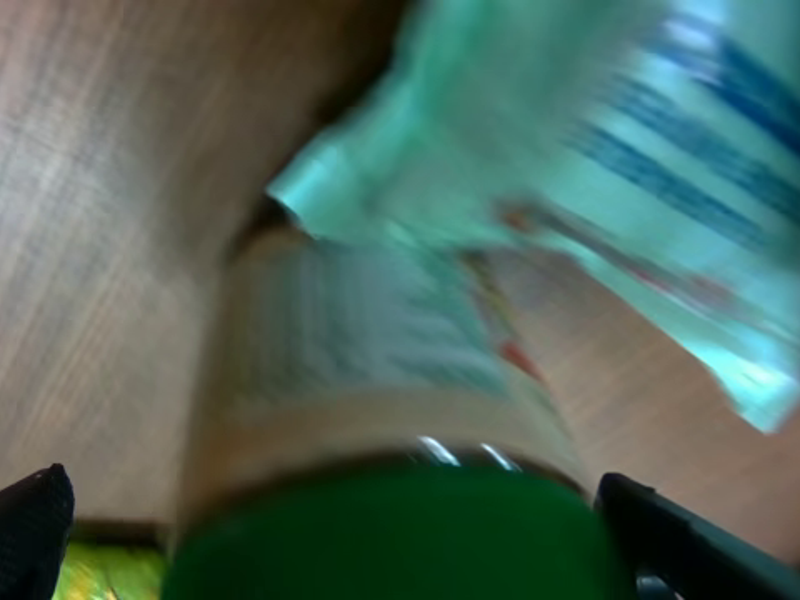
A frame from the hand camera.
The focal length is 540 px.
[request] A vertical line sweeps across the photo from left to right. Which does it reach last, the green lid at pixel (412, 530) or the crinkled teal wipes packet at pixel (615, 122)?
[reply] the crinkled teal wipes packet
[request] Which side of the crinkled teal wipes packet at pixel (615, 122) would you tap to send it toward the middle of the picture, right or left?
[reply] right
